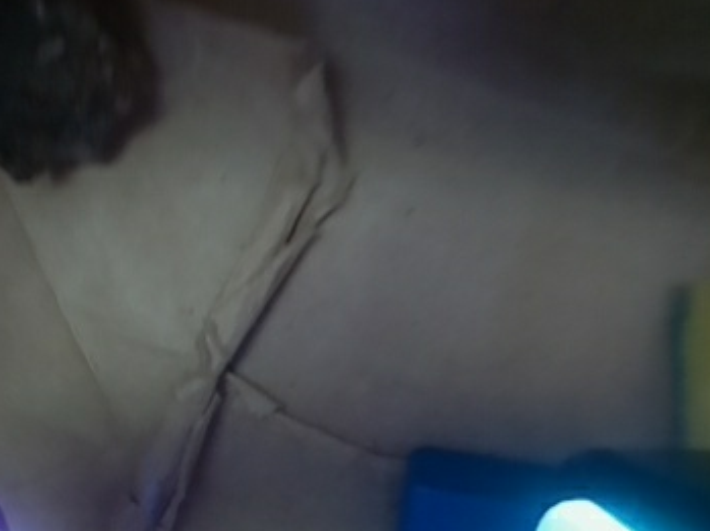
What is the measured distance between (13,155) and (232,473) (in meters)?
0.06

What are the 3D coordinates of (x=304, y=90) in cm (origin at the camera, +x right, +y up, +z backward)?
(-0.7, 2.6, -10.1)

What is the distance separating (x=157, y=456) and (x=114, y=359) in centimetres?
1.7

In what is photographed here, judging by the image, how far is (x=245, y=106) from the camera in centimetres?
10.2

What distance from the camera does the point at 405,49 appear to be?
0.331ft

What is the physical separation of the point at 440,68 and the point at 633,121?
0.092ft

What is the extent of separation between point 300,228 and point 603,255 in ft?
0.14

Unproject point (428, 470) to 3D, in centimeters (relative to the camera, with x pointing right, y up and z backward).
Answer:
(1.1, -2.9, -9.8)

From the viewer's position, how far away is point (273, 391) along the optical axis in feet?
0.34

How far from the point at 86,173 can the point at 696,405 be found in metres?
0.10

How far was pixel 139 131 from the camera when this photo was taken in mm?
103

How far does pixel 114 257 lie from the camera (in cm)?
10.4

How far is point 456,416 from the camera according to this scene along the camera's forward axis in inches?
4.03

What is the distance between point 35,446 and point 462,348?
7.1 cm

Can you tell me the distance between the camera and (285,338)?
0.10 metres

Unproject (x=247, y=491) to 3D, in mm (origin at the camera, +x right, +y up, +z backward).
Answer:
(-17, -36, -104)

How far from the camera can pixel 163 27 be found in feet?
0.33

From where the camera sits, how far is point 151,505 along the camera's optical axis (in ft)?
0.34
